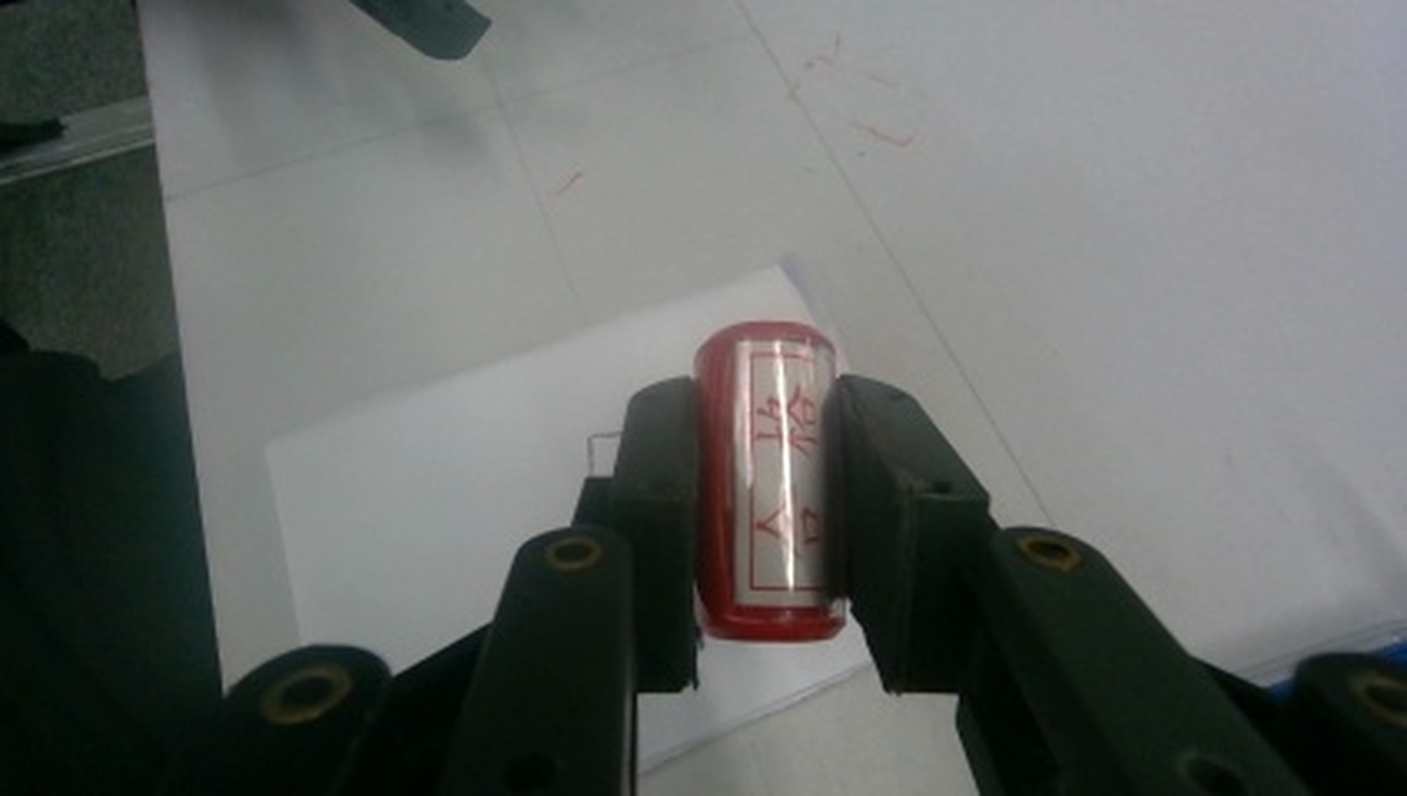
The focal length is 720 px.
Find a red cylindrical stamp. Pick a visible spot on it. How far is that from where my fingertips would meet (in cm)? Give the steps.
Where the fingertips would meet: at (758, 452), depth ≈ 11.2 cm
Red cylindrical stamp: at (764, 363), depth ≈ 10.3 cm
Ahead = object depth - fingertip depth = 10.3 - 11.2 = -0.9 cm
Right of the fingertips ≈ 0.0 cm
Down from the fingertips ≈ -1.3 cm
Straight-line distance = √(ahead² + right² + down²) = √((-0.9)² + 0.0² + (-1.3)²) = 1.6 cm
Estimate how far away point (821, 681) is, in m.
0.163
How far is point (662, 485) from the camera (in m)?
0.079
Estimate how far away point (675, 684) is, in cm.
7.9
